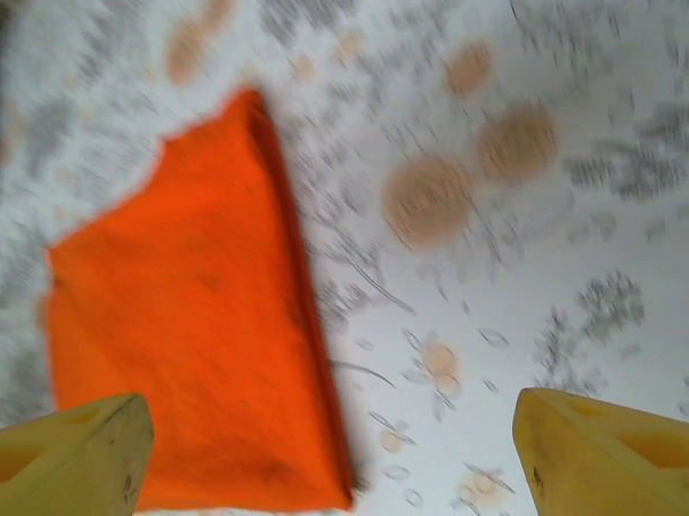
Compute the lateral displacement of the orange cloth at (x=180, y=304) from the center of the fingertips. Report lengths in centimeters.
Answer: left: 8.9
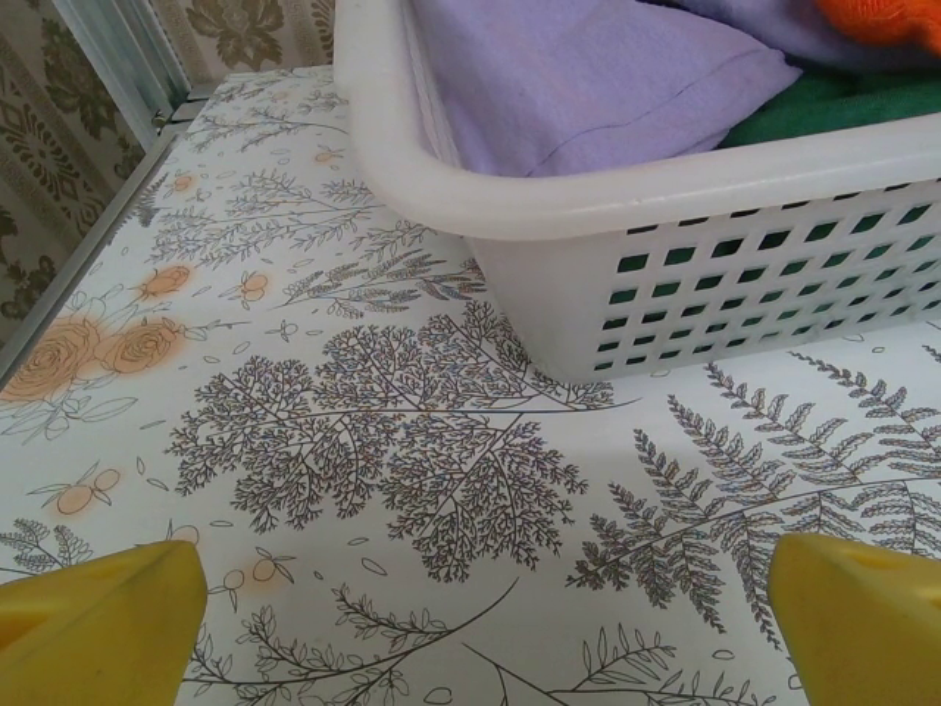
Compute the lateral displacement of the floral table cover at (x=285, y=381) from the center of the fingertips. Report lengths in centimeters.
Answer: left: 7.3
